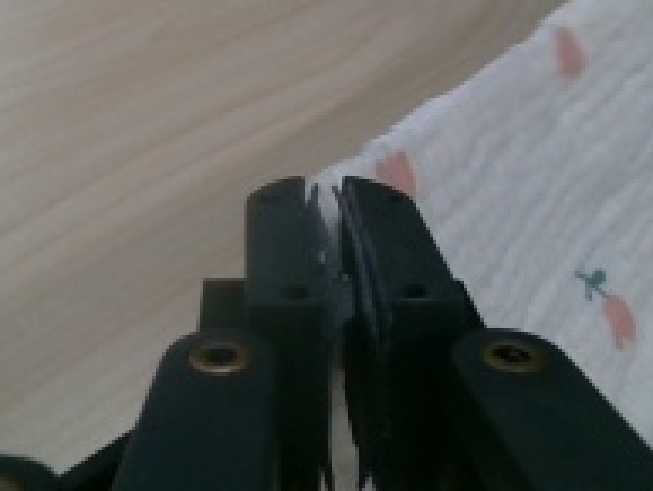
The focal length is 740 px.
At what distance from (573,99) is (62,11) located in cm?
20.4

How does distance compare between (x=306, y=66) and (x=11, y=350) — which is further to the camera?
(x=306, y=66)

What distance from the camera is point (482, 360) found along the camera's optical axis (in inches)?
2.91

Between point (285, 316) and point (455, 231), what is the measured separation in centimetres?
10.3

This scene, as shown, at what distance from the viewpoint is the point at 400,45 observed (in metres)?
0.340

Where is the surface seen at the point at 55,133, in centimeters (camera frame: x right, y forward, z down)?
(-9.4, 24.5, -3.9)

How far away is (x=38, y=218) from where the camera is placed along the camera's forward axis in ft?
0.721

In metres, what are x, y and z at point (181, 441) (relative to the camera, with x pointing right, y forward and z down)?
(-0.012, 0.061, 0.016)

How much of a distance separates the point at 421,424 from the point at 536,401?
1.8 centimetres

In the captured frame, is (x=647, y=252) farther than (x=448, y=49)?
No

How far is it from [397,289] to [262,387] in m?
0.021

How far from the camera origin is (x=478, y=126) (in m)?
0.183

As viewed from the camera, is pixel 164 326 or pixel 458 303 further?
pixel 164 326

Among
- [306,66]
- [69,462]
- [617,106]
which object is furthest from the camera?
[306,66]

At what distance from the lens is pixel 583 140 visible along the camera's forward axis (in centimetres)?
21.1

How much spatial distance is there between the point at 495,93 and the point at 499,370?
0.128m

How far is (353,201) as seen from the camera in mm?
108

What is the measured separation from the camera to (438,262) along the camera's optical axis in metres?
0.088

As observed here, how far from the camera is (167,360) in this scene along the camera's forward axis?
0.072 metres

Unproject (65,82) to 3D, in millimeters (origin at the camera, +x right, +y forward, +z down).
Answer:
(-97, 263, -61)

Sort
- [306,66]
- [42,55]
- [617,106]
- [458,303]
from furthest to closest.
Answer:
[306,66] → [42,55] → [617,106] → [458,303]

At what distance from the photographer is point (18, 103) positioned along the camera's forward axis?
250mm

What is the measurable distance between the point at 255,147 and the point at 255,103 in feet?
0.088
